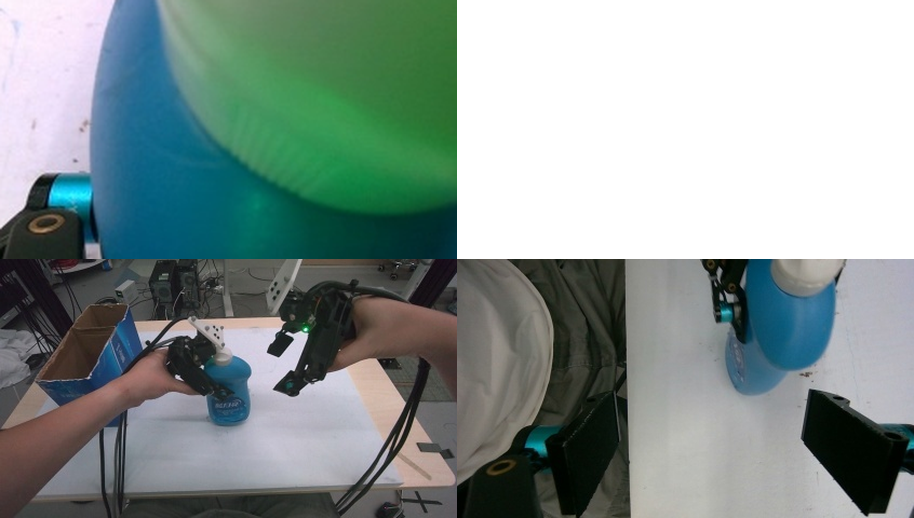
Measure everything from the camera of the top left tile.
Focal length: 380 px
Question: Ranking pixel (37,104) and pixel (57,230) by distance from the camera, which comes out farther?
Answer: pixel (37,104)

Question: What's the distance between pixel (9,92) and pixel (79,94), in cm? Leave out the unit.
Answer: 4.4

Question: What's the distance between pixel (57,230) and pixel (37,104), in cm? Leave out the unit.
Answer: 18.3

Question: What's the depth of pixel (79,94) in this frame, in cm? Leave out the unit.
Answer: 23.7

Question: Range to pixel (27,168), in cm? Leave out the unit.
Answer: 21.6

